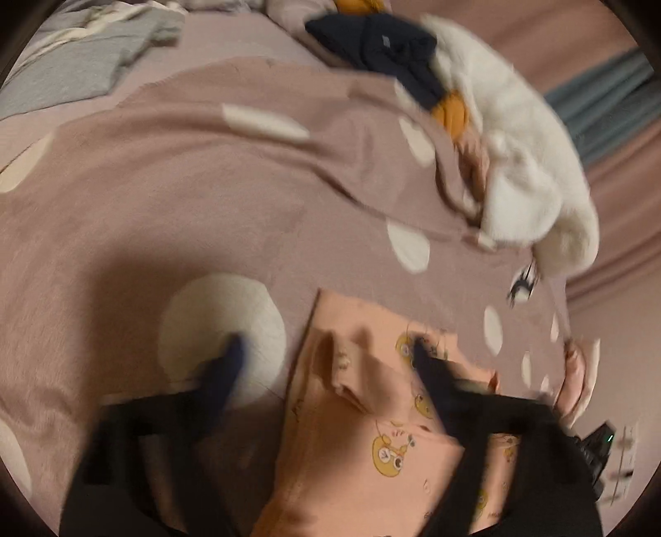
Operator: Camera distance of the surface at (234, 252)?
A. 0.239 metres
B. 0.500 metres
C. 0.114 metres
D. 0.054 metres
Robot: C
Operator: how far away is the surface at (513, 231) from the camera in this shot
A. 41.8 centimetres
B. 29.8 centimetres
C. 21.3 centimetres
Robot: B
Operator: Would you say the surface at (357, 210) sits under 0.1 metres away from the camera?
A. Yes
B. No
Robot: B
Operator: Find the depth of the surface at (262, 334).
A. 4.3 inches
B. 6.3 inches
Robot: A
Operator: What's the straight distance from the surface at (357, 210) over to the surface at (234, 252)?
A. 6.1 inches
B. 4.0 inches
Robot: B
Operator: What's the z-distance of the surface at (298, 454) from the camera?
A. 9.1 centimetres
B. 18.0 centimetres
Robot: A
